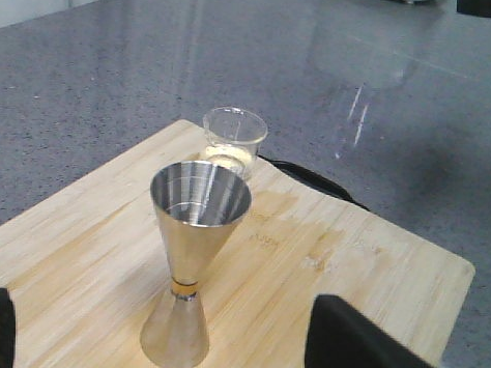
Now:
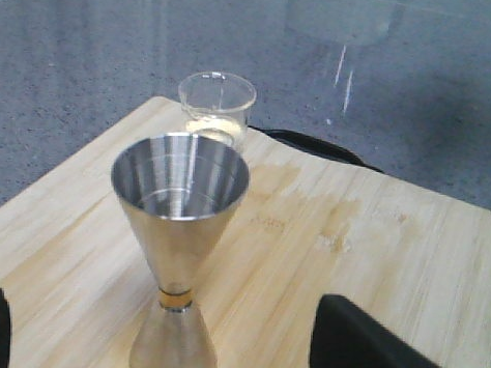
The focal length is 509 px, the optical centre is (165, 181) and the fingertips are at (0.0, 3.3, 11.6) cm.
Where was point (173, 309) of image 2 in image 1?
[181, 297]
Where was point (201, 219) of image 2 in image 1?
[212, 227]
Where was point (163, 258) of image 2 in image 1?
[179, 254]
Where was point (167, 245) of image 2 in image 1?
[184, 244]
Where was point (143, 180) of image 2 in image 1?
[172, 194]
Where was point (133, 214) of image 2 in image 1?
[163, 216]
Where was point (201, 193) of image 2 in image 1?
[214, 208]
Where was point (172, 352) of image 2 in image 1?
[176, 332]
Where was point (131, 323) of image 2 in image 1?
[144, 307]
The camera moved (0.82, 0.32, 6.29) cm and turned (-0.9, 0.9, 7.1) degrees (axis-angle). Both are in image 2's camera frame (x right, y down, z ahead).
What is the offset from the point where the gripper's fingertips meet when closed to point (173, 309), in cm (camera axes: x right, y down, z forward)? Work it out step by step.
In image 1: (181, 297)
Lens distortion: small
Corrected for the turn = (181, 297) rotated by (0.9, -0.9, -7.1) degrees = (187, 286)
Parallax in y = 286 - 309 = -23 px
Pixels from centre = 286 - 181 = 105 px
Depth = (focal length · move down - pixels from centre · move ahead) / parallax = (509 · 0.32 - 105 · 6.29) / (-23) = (162.88 - 660.45) / (-23) = -497.57 / (-23) = 21.6 cm
Right of the camera = (x - centre x) · depth / focal length = (173 - 165) · 21.6 / 509 = 0.3 cm
Down from the camera = (y - centre y) · depth / focal length = (309 - 181) · 21.6 / 509 = 5.4 cm
From the fingertips = (right, down, depth) - fingertips = (0.3, 5.4, 21.6) - (0.0, 3.3, 11.6) = (0.3, 2.1, 10.0) cm
Would closing now pinch that exact spot? no
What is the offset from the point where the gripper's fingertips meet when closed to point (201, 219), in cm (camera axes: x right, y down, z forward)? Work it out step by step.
In image 1: (212, 227)
Lens distortion: small
Corrected for the turn = (212, 227) rotated by (0.9, -0.9, -7.1) degrees = (209, 213)
Parallax in x = 209 - 201 = 8 px, too small to triangulate
Estimated depth ≈ 16.0 cm
Right of the camera = (x - centre x) · depth / focal length = (201 - 165) · 16.0 / 509 = 1.1 cm
Down from the camera = (y - centre y) · depth / focal length = (219 - 181) · 16.0 / 509 = 1.2 cm
From the fingertips = (right, down, depth) - fingertips = (1.1, 1.2, 16.0) - (0.0, 3.3, 11.6) = (1.1, -2.1, 4.4) cm
Would closing now pinch that exact spot? no
